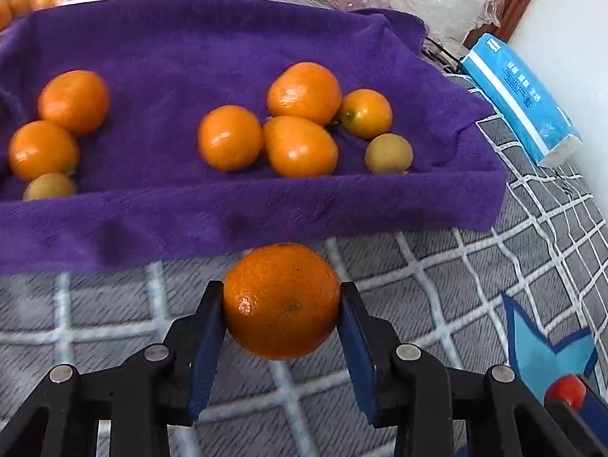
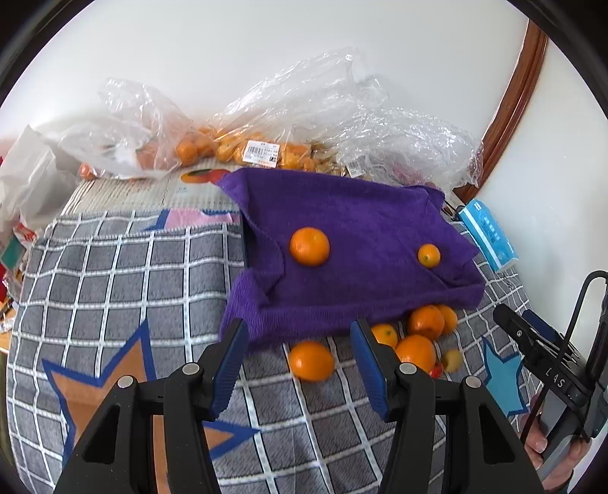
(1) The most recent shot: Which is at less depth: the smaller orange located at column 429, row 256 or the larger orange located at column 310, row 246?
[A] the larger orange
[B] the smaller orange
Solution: A
